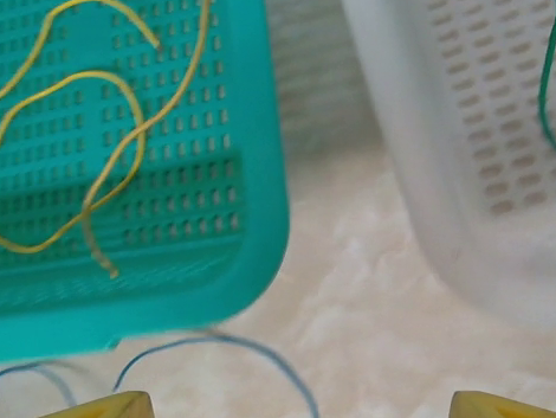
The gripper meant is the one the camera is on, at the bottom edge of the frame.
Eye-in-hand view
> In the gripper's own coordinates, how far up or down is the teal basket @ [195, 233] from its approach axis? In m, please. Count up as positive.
-0.037
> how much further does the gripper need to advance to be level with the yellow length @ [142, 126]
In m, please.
0.193
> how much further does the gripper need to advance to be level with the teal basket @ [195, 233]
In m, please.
0.163
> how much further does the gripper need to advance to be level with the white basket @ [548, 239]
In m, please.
0.134
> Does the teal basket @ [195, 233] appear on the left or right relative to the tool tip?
left
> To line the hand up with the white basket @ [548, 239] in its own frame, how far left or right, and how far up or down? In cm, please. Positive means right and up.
12.2, -2.7
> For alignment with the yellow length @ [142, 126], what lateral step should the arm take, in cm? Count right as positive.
-8.8
